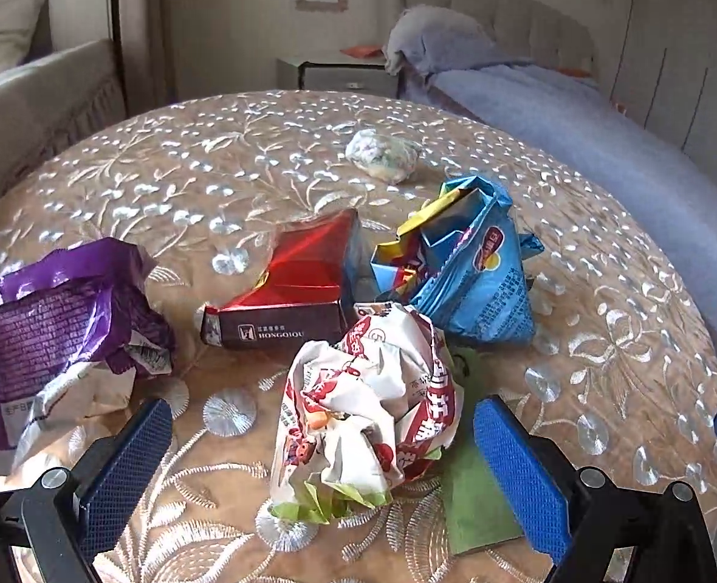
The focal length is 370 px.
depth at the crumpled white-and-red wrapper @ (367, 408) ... 10.7 cm
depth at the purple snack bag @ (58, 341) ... 11.4 cm
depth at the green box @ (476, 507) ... 11.2 cm
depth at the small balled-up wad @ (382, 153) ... 29.8 cm
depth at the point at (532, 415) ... 16.8 cm
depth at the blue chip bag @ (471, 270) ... 15.6 cm
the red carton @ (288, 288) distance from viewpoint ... 15.3 cm
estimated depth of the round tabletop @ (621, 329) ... 22.6 cm
